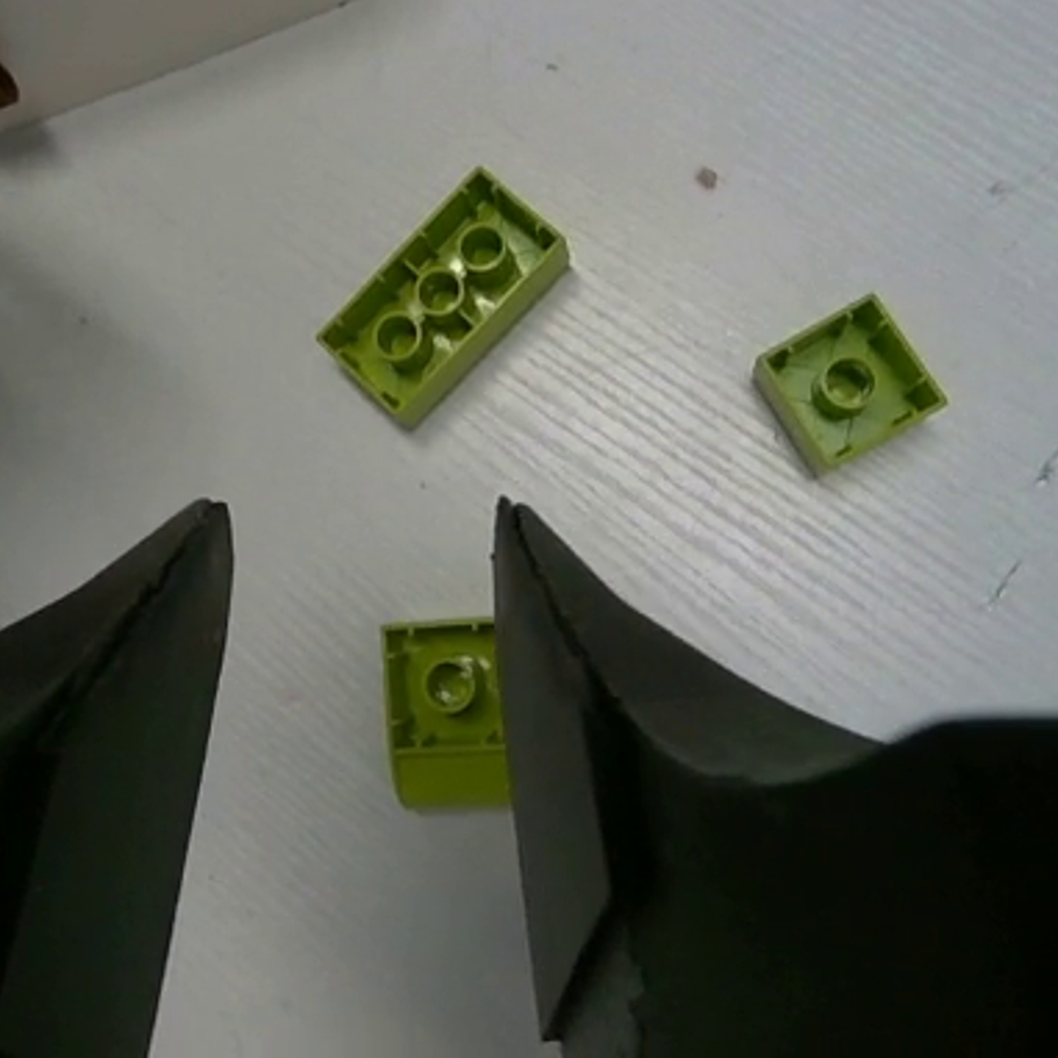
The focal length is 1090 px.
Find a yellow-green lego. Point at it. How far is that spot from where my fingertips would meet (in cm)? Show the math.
Where the fingertips would meet: at (360, 529), depth ~ 14.9 cm
Yellow-green lego: at (445, 712), depth ~ 26.7 cm
Ahead = object depth - fingertip depth = 26.7 - 14.9 = 11.8 cm
Right of the fingertips ~ 1.6 cm
Down from the fingertips ~ 5.8 cm
Distance = sqrt(ahead**2 + right**2 + down**2) = sqrt(11.8**2 + 1.6**2 + 5.8**2) = 13.2 cm
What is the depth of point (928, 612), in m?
0.266
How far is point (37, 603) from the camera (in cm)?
31.9
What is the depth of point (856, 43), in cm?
29.4
